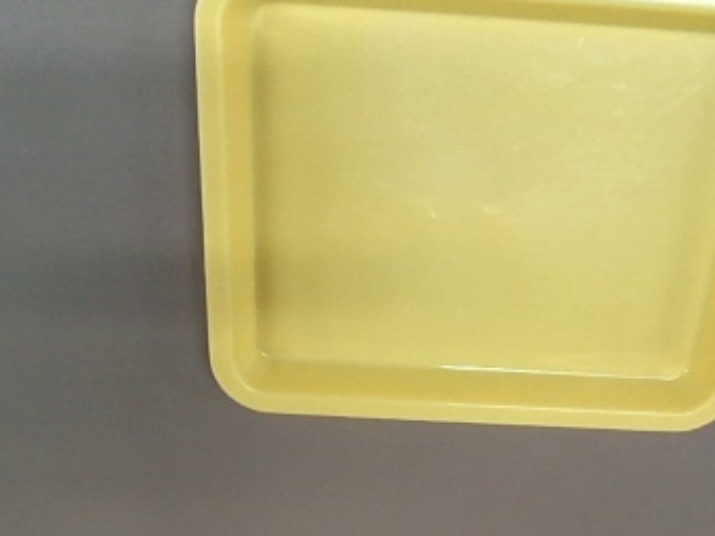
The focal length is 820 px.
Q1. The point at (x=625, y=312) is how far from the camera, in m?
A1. 0.508

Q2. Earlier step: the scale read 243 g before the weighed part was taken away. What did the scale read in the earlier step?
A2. The scale read 243 g.

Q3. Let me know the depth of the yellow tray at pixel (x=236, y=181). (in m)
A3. 0.486

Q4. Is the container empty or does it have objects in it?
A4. It looks empty.

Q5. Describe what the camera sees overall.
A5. A shallow yellow tray with rounded corners lies on a plain grey surface. Its right side runs out of the picture, and no other objects are in view.

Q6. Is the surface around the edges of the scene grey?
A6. Yes, the surface is grey.

